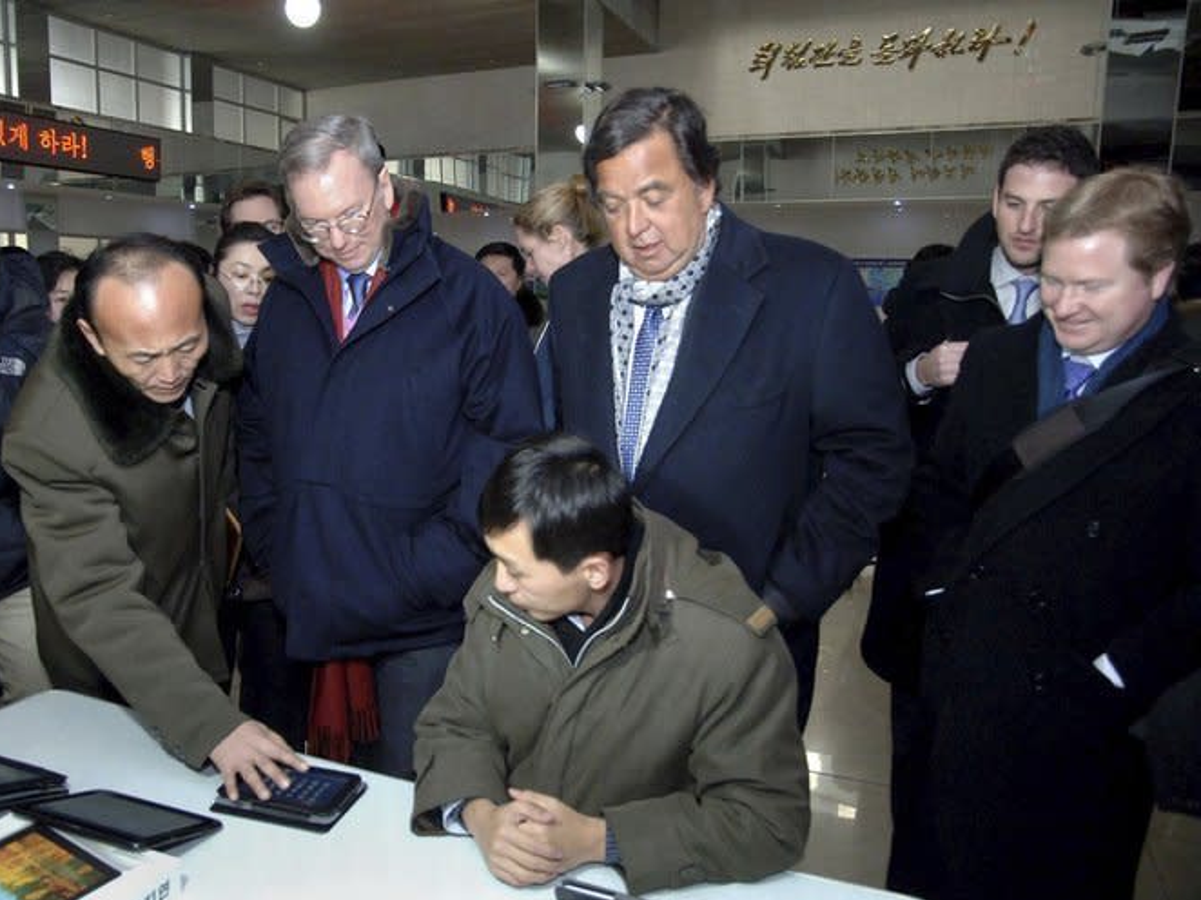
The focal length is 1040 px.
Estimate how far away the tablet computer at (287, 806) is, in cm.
138.7
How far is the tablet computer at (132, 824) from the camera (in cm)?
129.0
